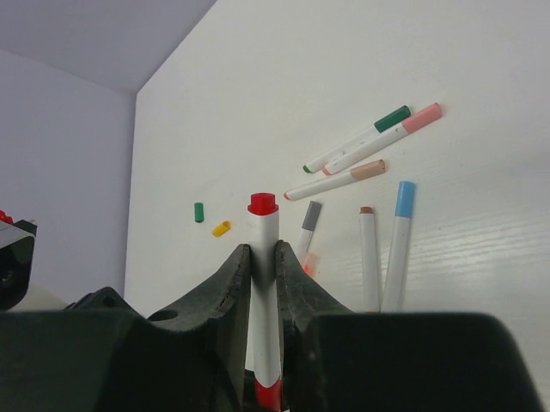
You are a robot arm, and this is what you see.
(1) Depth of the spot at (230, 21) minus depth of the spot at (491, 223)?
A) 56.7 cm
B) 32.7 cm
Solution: B
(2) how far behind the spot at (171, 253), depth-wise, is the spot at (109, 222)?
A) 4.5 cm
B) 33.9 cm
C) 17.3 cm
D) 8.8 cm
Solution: C
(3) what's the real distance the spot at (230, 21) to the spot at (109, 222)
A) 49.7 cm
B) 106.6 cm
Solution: A
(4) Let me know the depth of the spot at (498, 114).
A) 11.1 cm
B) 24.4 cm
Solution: B
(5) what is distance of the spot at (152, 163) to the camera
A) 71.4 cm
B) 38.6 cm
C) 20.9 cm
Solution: A
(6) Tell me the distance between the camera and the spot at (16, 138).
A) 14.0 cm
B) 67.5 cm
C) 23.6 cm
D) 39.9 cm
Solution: B
